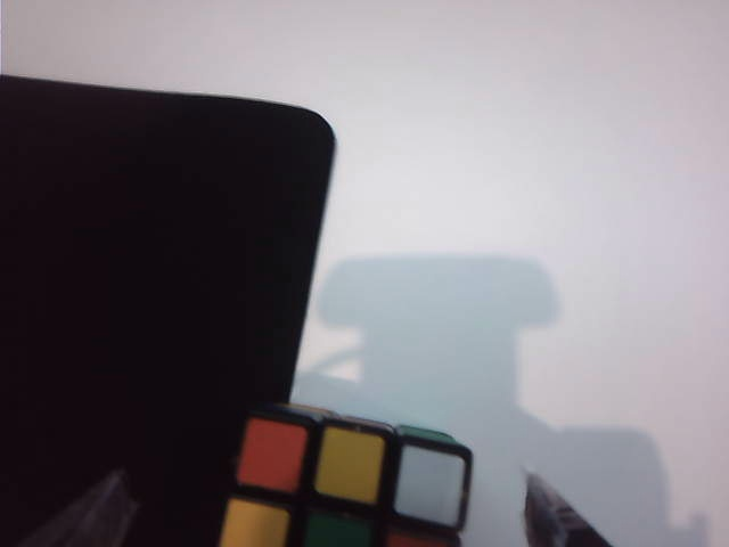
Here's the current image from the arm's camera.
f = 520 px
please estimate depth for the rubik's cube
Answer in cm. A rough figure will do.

13 cm

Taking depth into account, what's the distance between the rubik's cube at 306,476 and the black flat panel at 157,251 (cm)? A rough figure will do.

12 cm

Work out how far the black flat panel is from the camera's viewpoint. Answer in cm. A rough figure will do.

20 cm

